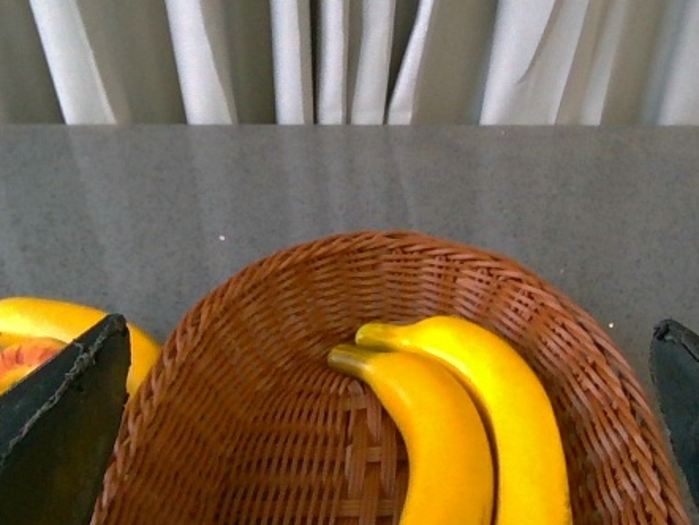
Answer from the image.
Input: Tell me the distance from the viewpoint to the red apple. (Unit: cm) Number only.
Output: 34.8
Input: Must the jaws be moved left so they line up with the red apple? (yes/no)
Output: Yes.
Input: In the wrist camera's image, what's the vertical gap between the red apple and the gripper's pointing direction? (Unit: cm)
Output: 18.4 down
